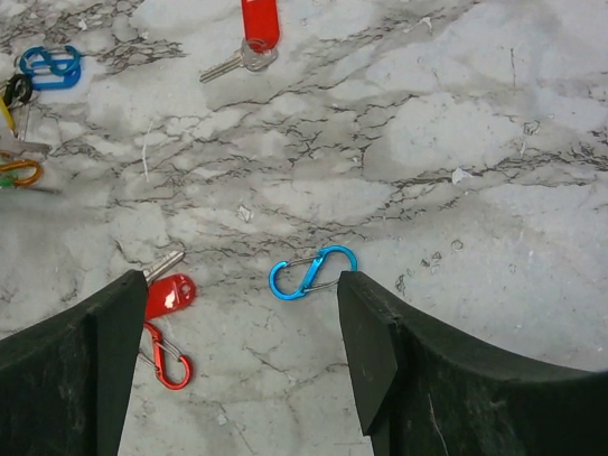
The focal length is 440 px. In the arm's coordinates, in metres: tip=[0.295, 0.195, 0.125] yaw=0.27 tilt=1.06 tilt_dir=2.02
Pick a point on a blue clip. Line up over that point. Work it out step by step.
Blue clip: pixel (306, 287)
Where the gripper would land: (305, 283)
Offset right in the image: about -0.001 m
Offset up in the image: about -0.002 m
Image right, in the arm's axes = (cos(yaw), sin(yaw)) = (cos(0.27), sin(0.27)) = (0.964, 0.267)
Image up, in the arm's axes = (-sin(yaw), cos(yaw)) = (-0.267, 0.964)
Move = offset right * image right + offset up * image up = -0.001 * (0.964, 0.267) + (-0.002) * (-0.267, 0.964) = (0.000, -0.002) m
Goal = tip + move = (0.295, 0.195) + (0.000, -0.002) = (0.295, 0.193) m
Length of the move = sqrt(0.000^2 + (-0.002)^2) = 0.002 m
Already lined up (within 0.02 m)? 0.002 < 0.02, so yes
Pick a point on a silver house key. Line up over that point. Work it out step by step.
Silver house key: pixel (255, 61)
Where the gripper would land: (305, 283)
Offset right in the image: about -0.028 m
Offset up in the image: about 0.139 m
Image right, in the arm's axes = (cos(yaw), sin(yaw)) = (cos(0.27), sin(0.27)) = (0.964, 0.267)
Image up, in the arm's axes = (-sin(yaw), cos(yaw)) = (-0.267, 0.964)
Move = offset right * image right + offset up * image up = -0.028 * (0.964, 0.267) + 0.139 * (-0.267, 0.964) = (-0.064, 0.127) m
Goal = tip + move = (0.295, 0.195) + (-0.064, 0.127) = (0.231, 0.322) m
Length of the move = sqrt((-0.064)^2 + 0.127^2) = 0.142 m
Already lined up (within 0.02 m)? 0.142 >= 0.02, so no
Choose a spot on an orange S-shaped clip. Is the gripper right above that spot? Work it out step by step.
Orange S-shaped clip: pixel (161, 346)
Where the gripper would land: (305, 283)
Offset right in the image: about -0.090 m
Offset up in the image: about -0.036 m
Image right, in the arm's axes = (cos(yaw), sin(yaw)) = (cos(0.27), sin(0.27)) = (0.964, 0.267)
Image up, in the arm's axes = (-sin(yaw), cos(yaw)) = (-0.267, 0.964)
Move = offset right * image right + offset up * image up = -0.090 * (0.964, 0.267) + (-0.036) * (-0.267, 0.964) = (-0.077, -0.059) m
Goal = tip + move = (0.295, 0.195) + (-0.077, -0.059) = (0.218, 0.136) m
Length of the move = sqrt((-0.077)^2 + (-0.059)^2) = 0.097 m
Lined up (within 0.02 m)? 0.097 >= 0.02, so no
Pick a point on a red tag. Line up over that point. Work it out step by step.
Red tag: pixel (261, 18)
Where the gripper would land: (305, 283)
Offset right in the image: about -0.023 m
Offset up in the image: about 0.166 m
Image right, in the arm's axes = (cos(yaw), sin(yaw)) = (cos(0.27), sin(0.27)) = (0.964, 0.267)
Image up, in the arm's axes = (-sin(yaw), cos(yaw)) = (-0.267, 0.964)
Move = offset right * image right + offset up * image up = -0.023 * (0.964, 0.267) + 0.166 * (-0.267, 0.964) = (-0.066, 0.154) m
Goal = tip + move = (0.295, 0.195) + (-0.066, 0.154) = (0.229, 0.349) m
Length of the move = sqrt((-0.066)^2 + 0.154^2) = 0.168 m
Already lined up (within 0.02 m)? 0.168 >= 0.02, so no
